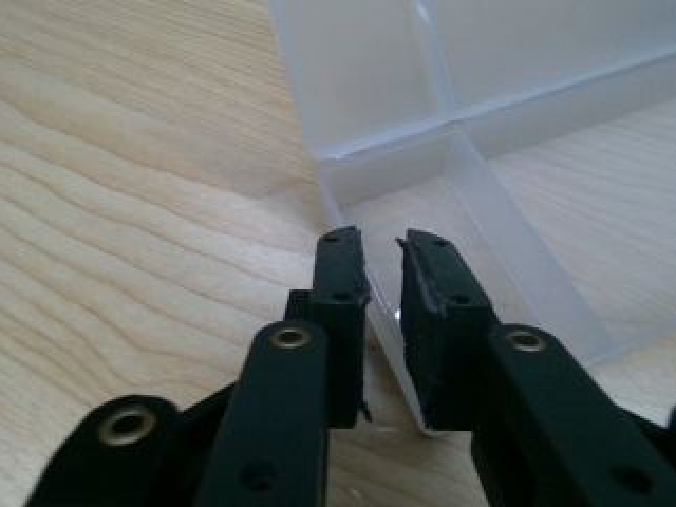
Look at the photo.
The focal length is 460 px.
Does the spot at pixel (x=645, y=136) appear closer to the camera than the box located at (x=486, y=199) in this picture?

No.

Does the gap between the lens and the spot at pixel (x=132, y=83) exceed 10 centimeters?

Yes.

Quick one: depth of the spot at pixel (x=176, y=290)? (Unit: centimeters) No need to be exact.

13 centimeters.

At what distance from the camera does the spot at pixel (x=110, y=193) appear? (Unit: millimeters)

142 millimeters.

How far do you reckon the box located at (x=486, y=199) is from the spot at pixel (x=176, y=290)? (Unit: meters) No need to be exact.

0.09 meters.

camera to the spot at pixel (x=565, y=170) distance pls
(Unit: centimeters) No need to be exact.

14 centimeters.

